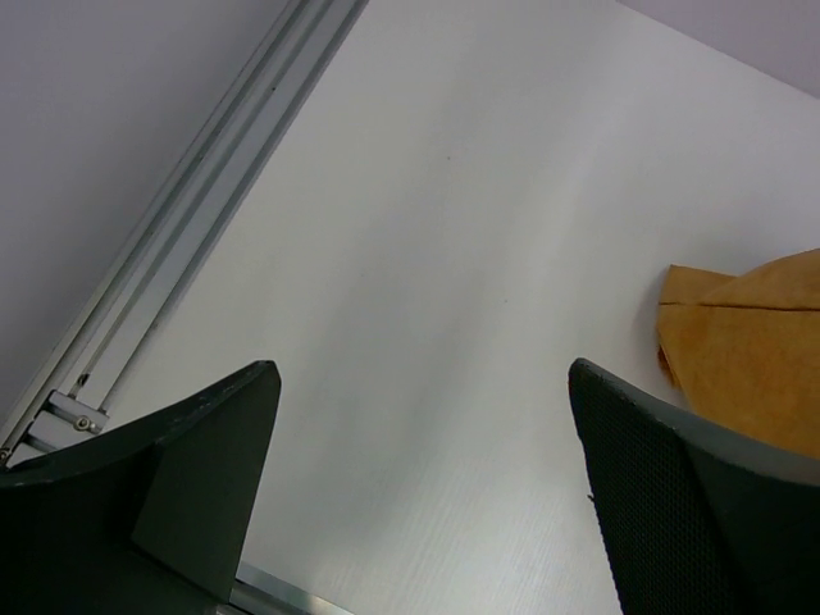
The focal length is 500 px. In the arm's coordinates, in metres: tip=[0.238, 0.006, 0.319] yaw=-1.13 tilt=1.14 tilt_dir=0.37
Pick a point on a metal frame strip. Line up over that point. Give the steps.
Metal frame strip: pixel (194, 231)
Where the gripper would land: (375, 421)
Gap right in the image ≈ -0.176 m
Gap up in the image ≈ 0.176 m
Image right, in the arm's axes = (cos(yaw), sin(yaw)) = (cos(-1.13), sin(-1.13)) = (0.427, -0.904)
Image up, in the arm's axes = (-sin(yaw), cos(yaw)) = (0.904, 0.427)
Move = gap right * image right + gap up * image up = -0.176 * (0.427, -0.904) + 0.176 * (0.904, 0.427) = (0.084, 0.234) m
New position = tip + move = (0.238, 0.006) + (0.084, 0.234) = (0.322, 0.240) m
Distance to move = sqrt(0.084^2 + 0.234^2) = 0.249 m
Lined up before moving (within 0.02 m)? 0.249 >= 0.02, so no
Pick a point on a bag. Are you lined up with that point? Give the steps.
Bag: pixel (756, 333)
Where the gripper would land: (375, 421)
Gap right in the image ≈ 0.252 m
Gap up in the image ≈ 0.051 m
Image right, in the arm's axes = (cos(yaw), sin(yaw)) = (cos(-1.13), sin(-1.13)) = (0.427, -0.904)
Image up, in the arm's axes = (-sin(yaw), cos(yaw)) = (0.904, 0.427)
Move = gap right * image right + gap up * image up = 0.252 * (0.427, -0.904) + 0.051 * (0.904, 0.427) = (0.154, -0.206) m
New position = tip + move = (0.238, 0.006) + (0.154, -0.206) = (0.392, -0.200) m
Distance to move = sqrt(0.154^2 + (-0.206)^2) = 0.257 m
Lined up (within 0.02 m)? 0.257 >= 0.02, so no
